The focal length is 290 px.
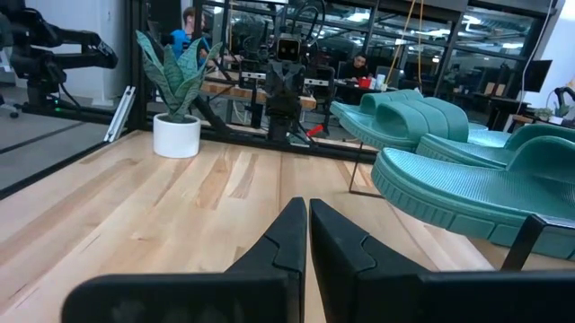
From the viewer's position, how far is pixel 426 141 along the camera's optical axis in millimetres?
308

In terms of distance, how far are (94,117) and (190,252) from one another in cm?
58.5

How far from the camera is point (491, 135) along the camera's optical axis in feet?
1.28

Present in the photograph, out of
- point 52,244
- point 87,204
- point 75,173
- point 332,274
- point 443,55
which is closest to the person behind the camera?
point 332,274

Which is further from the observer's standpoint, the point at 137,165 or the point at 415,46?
the point at 415,46

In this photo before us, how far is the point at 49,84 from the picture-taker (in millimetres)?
719

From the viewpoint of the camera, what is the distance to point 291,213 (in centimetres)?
9.1

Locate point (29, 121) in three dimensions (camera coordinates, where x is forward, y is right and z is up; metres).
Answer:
(0.681, -0.603, 0.088)

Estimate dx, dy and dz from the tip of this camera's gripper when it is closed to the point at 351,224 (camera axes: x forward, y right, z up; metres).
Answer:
(-0.028, 0.008, 0.000)

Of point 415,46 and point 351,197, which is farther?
point 415,46

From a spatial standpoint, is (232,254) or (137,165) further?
(137,165)

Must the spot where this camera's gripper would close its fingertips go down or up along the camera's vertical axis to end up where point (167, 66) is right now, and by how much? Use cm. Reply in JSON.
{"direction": "up", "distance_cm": 20.0}

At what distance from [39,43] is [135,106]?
0.944 ft

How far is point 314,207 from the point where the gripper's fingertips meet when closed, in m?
0.01

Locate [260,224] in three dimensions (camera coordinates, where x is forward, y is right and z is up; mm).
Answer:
(432, -37, -97)

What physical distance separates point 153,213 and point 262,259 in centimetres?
40.0

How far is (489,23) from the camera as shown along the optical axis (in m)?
4.08

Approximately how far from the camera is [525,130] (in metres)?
0.33

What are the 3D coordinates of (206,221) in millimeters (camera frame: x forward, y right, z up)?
(420, -115, -89)

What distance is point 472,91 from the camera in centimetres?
419.1

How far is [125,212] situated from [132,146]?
0.886 ft

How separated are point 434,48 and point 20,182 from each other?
4875 millimetres

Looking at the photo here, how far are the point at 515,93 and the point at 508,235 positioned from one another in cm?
439.7

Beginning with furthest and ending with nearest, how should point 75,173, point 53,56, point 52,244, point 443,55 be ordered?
point 443,55, point 53,56, point 75,173, point 52,244

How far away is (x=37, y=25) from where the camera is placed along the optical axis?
709 millimetres

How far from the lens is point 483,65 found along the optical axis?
4.15 metres

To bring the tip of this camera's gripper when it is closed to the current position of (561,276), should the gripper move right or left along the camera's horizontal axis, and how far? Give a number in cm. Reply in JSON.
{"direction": "right", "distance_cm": 2.3}
